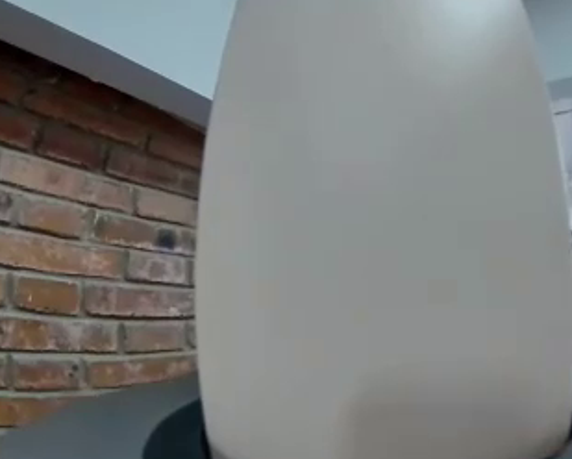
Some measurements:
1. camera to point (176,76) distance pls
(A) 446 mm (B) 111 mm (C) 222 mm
(A) 446 mm
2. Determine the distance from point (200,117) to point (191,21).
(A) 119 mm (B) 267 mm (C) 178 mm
(C) 178 mm
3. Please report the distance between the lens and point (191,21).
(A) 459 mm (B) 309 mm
(A) 459 mm
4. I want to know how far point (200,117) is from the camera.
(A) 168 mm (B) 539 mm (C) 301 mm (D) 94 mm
(B) 539 mm
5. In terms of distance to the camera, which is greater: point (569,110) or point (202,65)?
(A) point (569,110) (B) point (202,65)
(A) point (569,110)
